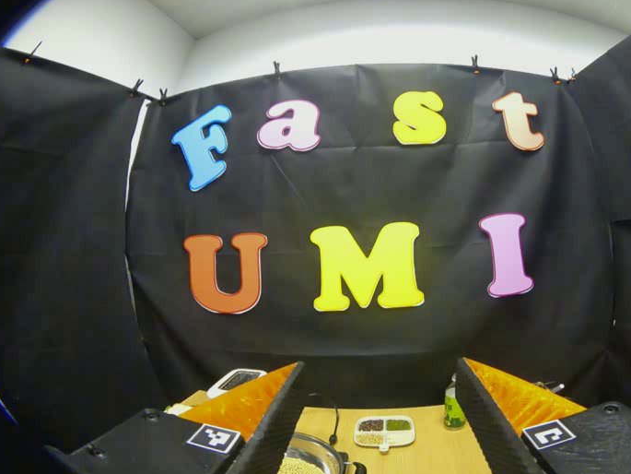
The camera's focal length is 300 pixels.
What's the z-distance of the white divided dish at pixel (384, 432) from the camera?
roughly 0.575m
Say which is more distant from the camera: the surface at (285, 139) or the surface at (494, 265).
the surface at (285, 139)
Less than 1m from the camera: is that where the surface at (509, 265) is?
yes
